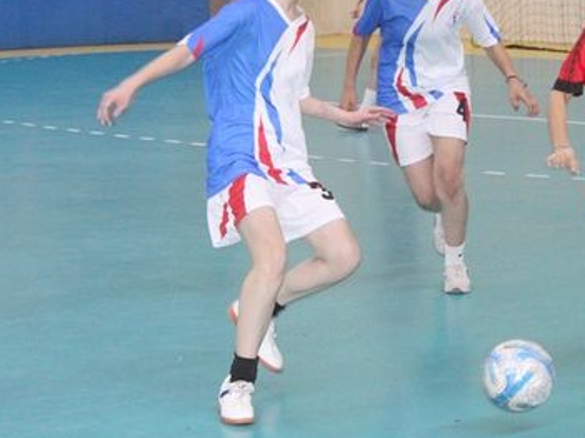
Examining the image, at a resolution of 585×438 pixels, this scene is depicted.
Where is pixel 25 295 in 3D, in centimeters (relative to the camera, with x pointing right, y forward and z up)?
(-137, 811, -39)

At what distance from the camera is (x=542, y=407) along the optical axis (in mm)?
5853

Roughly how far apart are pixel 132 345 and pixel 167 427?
1.30m

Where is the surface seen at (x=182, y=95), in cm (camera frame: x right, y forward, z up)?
(-135, 1921, 152)

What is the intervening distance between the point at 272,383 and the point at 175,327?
112 centimetres

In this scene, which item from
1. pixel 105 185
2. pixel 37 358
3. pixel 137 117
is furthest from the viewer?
pixel 137 117

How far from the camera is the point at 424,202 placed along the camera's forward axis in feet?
26.5

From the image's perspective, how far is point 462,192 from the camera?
307 inches

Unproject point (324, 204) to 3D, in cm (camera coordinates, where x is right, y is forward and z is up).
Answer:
(12, 598, 6)

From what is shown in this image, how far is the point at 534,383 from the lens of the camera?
5511mm

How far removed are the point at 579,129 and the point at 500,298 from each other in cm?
718

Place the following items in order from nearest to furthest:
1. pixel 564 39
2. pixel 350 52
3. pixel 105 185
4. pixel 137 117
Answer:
pixel 350 52 < pixel 105 185 < pixel 137 117 < pixel 564 39

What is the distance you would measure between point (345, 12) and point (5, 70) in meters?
9.86

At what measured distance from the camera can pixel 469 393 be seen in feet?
19.9

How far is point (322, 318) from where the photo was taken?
7431 mm

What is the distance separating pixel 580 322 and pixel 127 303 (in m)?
2.27

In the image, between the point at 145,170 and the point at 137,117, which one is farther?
the point at 137,117

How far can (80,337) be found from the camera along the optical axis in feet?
23.6

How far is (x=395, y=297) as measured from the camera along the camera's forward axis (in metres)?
7.85

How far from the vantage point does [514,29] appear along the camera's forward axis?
90.0 ft

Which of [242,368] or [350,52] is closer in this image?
[242,368]

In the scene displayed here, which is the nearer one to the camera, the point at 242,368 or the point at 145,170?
the point at 242,368

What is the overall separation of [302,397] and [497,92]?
1293 centimetres
